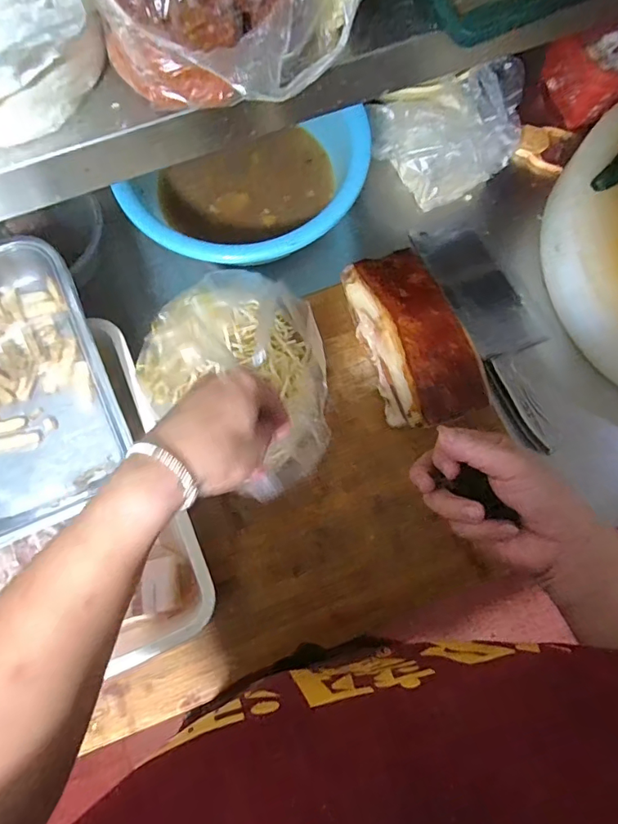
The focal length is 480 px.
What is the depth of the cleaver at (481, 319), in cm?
54.8
